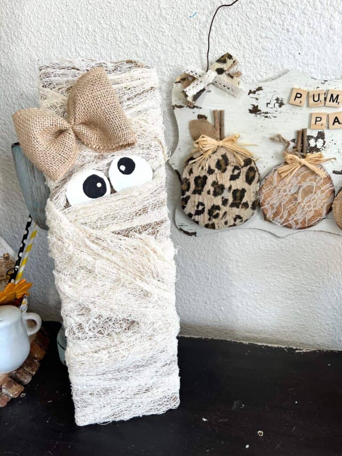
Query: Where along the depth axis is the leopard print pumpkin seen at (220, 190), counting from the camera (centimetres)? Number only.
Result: 63.7
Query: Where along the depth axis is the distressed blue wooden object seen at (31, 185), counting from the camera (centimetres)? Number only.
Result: 58.0
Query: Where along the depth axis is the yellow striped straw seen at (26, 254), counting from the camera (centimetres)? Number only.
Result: 65.8
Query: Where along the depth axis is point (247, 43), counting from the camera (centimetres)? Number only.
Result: 59.9
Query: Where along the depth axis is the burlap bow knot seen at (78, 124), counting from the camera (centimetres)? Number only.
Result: 52.6
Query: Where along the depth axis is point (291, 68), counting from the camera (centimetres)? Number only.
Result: 60.3
